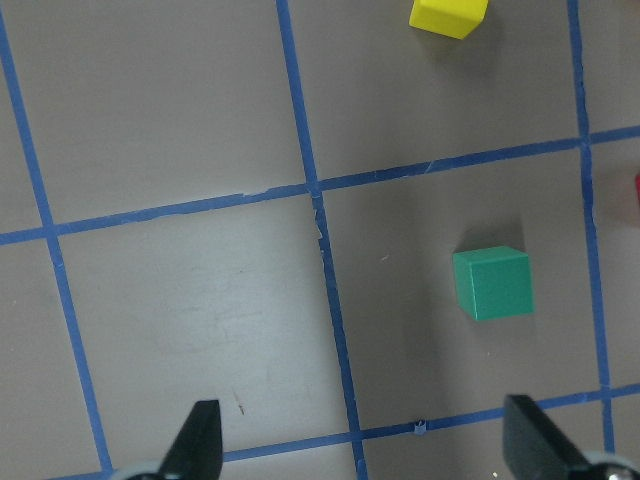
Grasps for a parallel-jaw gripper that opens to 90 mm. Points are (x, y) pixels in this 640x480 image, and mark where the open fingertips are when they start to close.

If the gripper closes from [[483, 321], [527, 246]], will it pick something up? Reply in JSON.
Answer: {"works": true}

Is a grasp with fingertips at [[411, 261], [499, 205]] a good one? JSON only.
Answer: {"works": false, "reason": "misses"}

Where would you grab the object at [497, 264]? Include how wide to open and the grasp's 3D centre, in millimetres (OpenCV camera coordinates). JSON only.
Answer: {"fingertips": [[473, 233], [506, 323]], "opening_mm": 85, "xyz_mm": [144, 32, 397]}

